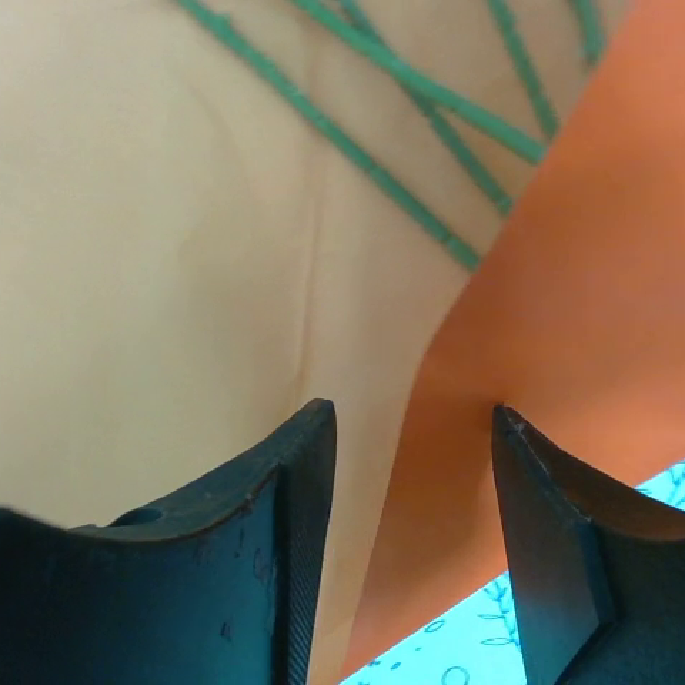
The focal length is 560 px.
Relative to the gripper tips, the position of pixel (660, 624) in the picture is lower.
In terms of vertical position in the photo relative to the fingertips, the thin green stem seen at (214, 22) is further up.
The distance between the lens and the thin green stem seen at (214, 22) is 169 millimetres.
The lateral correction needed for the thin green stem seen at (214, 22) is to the left.
